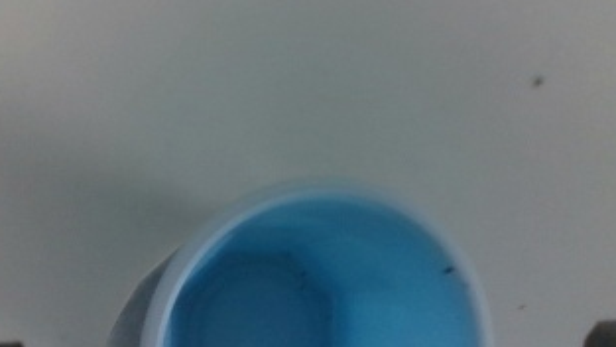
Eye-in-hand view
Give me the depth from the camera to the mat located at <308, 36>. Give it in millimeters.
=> 270 mm
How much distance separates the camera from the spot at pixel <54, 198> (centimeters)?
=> 24.9 cm
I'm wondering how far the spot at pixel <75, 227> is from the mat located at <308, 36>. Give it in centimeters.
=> 8.9 cm
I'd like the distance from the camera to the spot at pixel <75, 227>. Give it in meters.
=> 0.249 m
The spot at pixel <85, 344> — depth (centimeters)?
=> 24.5 cm
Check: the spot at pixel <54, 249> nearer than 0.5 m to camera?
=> yes
